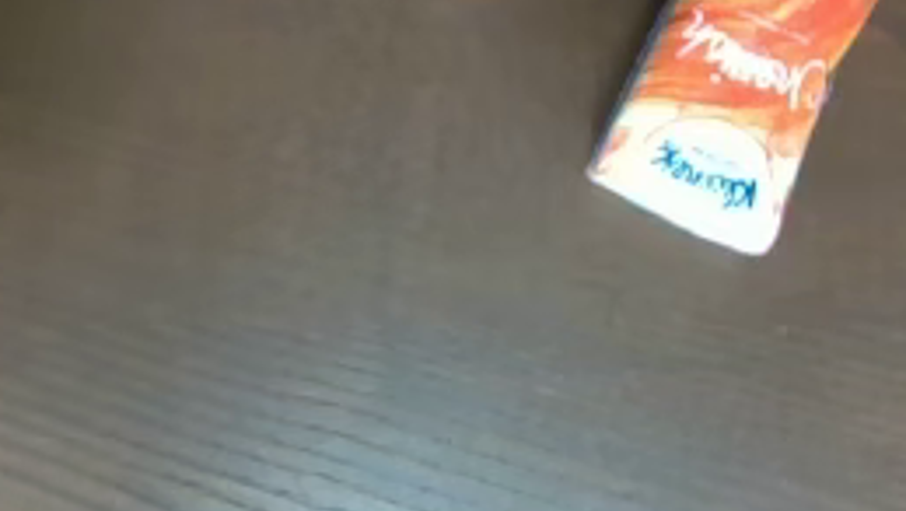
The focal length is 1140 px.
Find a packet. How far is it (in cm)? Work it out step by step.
Position in the image: (767, 15)
Opposite edges: (647, 52), (814, 123)
Span in pixels = sqrt((814 - 647)^2 + (123 - 52)^2) = 181 px
True span ≈ 4.6 cm
Depth = focal length * true span / span in pixels = 1140 * 4.6 / 181 = 29.0 cm
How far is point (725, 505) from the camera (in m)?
0.322
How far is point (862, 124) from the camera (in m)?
0.316
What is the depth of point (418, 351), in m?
0.329
